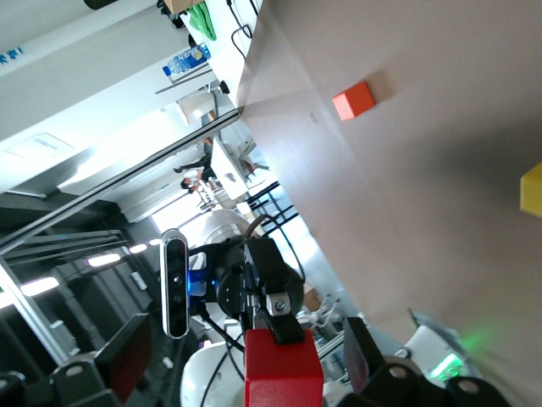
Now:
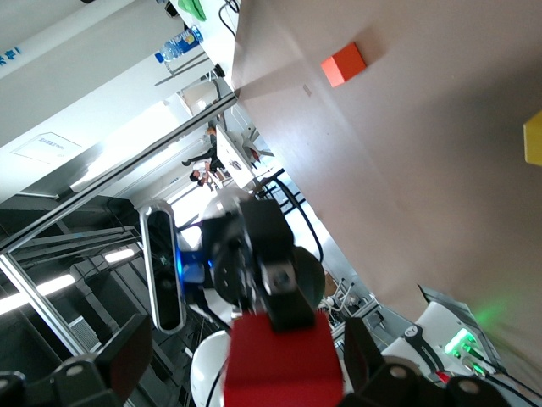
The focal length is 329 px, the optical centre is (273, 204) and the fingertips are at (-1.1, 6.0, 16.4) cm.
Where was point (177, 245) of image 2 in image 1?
[188, 267]
